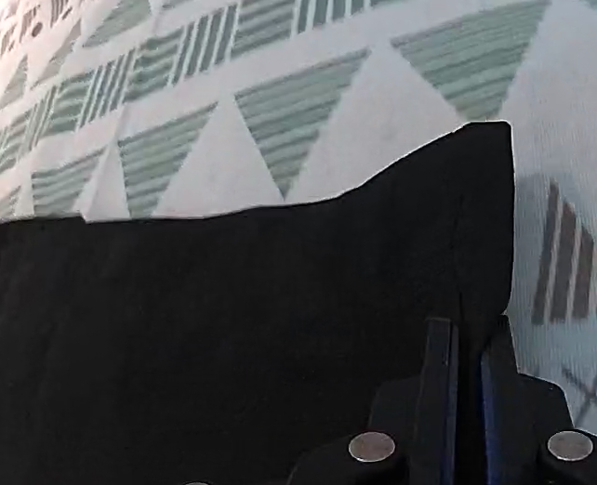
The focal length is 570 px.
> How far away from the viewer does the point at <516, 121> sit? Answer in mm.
around 181 mm
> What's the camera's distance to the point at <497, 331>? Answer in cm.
around 13 cm
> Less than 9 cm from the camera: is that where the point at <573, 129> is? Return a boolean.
false
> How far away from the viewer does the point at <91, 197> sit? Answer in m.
around 0.29 m
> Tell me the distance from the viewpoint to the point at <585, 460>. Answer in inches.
around 3 in
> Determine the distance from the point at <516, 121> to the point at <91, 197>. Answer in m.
around 0.22 m
